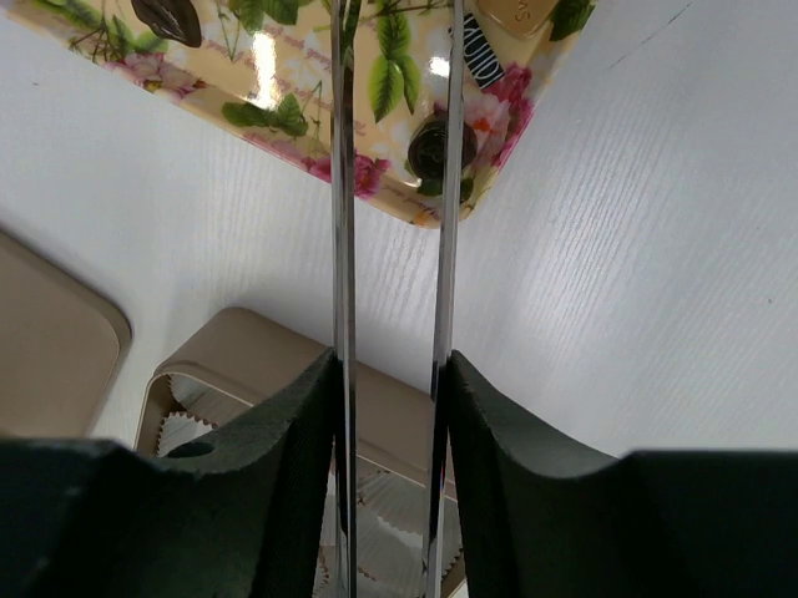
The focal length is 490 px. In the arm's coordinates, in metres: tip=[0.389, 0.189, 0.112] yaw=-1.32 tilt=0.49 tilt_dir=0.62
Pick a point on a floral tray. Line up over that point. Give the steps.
Floral tray: at (256, 80)
Spot straight below the gripper: (431, 256)
Offset right in the image ~ -0.077 m
Offset up in the image ~ 0.077 m
Image right, in the arm's axes = (cos(yaw), sin(yaw)) = (cos(-1.32), sin(-1.32)) = (0.248, -0.969)
Image up, in the arm's axes = (-sin(yaw), cos(yaw)) = (0.969, 0.248)
Move = offset right * image right + offset up * image up = -0.077 * (0.248, -0.969) + 0.077 * (0.969, 0.248) = (0.056, 0.094) m
Target = tip + move = (0.389, 0.189) + (0.056, 0.094) = (0.445, 0.283) m
Length of the move = sqrt(0.056**2 + 0.094**2) = 0.109 m
Lined up before the move (within 0.02 m)? 0.109 >= 0.02, so no
